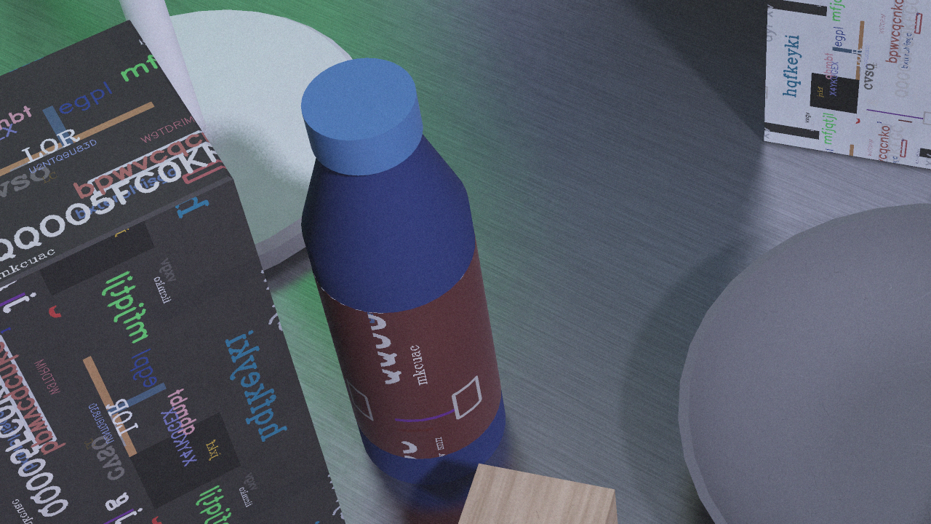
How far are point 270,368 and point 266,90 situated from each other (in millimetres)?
215

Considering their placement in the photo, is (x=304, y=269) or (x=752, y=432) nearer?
(x=752, y=432)

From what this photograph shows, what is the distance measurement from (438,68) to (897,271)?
202mm

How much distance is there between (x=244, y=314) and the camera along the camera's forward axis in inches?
16.70

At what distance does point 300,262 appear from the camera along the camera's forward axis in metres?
0.60

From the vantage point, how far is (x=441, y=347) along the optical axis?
18.93 inches

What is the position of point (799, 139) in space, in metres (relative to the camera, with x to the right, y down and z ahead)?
(0.119, -0.044, 0.600)

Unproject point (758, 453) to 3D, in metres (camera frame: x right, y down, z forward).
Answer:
(0.089, 0.058, 0.511)

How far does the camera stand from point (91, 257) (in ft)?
1.26

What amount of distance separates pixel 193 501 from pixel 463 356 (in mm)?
88

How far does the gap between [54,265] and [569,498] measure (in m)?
0.17

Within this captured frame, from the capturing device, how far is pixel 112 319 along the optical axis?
1.319 feet

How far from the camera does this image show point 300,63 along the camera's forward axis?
0.64m

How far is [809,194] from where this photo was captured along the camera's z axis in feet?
1.93

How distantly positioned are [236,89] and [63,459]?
0.790 ft

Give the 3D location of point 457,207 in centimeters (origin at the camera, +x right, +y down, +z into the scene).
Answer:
(-0.2, -1.5, 45.9)

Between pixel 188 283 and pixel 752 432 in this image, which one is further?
pixel 752 432

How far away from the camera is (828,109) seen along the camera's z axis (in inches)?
23.01

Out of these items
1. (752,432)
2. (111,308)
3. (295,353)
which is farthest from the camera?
(295,353)

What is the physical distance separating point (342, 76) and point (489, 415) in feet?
0.43

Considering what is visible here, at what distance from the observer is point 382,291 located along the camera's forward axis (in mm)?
457

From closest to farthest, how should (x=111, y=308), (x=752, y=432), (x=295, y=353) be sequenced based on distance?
1. (x=111, y=308)
2. (x=752, y=432)
3. (x=295, y=353)

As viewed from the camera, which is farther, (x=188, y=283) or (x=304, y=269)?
(x=304, y=269)
